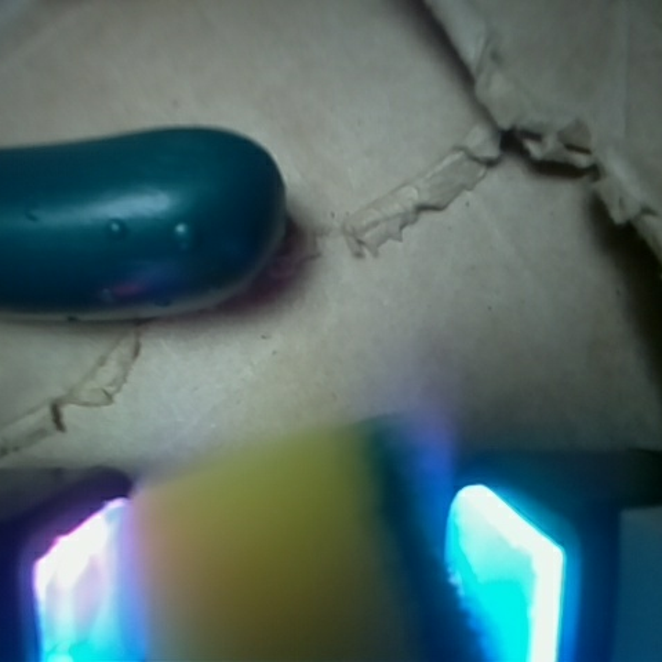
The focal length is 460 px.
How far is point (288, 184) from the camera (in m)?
0.07
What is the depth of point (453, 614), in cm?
6.1
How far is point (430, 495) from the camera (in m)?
0.06
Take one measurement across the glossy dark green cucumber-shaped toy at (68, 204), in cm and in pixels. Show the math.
Actual size ≈ 2.0 cm
Edge pixels: (65, 143), (76, 317)
Apparent size = √((76 − 65)² + (317 − 143)²) = 174 px
